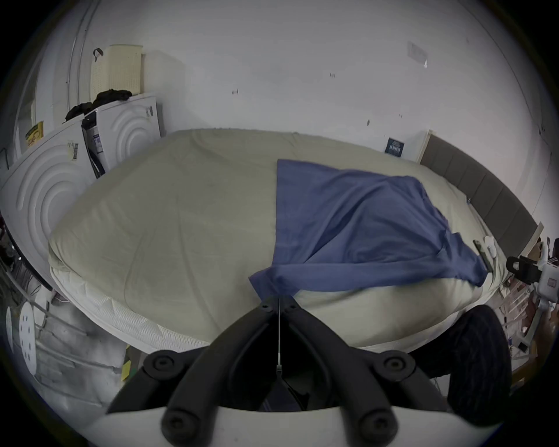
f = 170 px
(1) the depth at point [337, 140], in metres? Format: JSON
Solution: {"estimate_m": 0.98}
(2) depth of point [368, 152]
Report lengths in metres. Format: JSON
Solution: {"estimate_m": 0.89}
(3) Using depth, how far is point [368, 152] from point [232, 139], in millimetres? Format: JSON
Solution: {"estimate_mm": 814}
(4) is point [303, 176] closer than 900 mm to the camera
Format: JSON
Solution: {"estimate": true}
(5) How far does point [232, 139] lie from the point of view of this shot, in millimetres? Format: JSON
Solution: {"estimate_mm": 732}
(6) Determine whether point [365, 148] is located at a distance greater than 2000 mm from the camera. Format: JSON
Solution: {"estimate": false}
